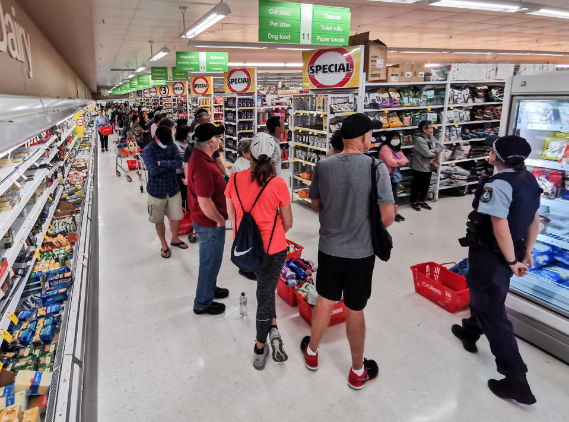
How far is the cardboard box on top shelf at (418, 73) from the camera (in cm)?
685.9
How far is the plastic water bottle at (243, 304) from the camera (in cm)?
359.2
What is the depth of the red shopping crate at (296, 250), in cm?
439.8
